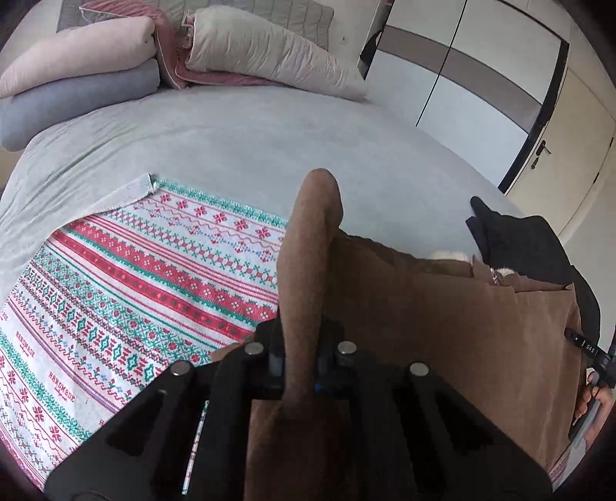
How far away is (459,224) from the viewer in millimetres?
423

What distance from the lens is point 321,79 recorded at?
885 mm

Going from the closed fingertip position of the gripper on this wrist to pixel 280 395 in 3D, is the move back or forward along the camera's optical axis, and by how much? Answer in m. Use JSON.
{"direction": "back", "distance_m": 0.062}

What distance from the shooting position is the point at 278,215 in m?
0.291

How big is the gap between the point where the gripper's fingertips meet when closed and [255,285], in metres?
0.095

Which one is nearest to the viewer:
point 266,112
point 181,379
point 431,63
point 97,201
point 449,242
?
point 181,379

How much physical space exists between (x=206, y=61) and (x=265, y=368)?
89.5 cm

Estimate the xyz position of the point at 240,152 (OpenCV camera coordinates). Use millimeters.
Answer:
(-102, -157, 383)

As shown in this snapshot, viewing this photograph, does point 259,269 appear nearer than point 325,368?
No

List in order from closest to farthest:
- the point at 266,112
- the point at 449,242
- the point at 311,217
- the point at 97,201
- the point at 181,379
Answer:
the point at 181,379 < the point at 311,217 < the point at 97,201 < the point at 449,242 < the point at 266,112

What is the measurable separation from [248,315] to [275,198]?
6.69 inches

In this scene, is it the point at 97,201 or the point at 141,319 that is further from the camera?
the point at 97,201

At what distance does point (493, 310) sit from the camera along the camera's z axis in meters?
0.164

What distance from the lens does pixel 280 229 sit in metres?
0.273

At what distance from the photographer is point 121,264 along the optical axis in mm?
186

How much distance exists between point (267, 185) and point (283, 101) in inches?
21.17

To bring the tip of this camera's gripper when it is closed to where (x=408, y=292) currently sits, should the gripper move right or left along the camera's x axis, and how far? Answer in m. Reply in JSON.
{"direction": "right", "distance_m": 0.088}

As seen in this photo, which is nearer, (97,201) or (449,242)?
(97,201)

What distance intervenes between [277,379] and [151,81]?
85.5 cm

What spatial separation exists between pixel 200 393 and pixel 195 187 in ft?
0.915

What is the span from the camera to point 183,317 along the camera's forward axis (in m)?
0.175

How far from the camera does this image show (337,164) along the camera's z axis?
437 millimetres

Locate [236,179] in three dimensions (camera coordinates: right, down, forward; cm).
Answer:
(-8.9, -9.1, 32.4)

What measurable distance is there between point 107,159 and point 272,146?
313 mm

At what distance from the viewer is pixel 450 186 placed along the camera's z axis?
0.571 meters

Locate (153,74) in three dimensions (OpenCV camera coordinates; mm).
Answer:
(-464, -536, 504)

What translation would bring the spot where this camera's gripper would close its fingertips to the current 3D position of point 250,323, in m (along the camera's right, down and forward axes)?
(-0.041, 0.033, 0.060)
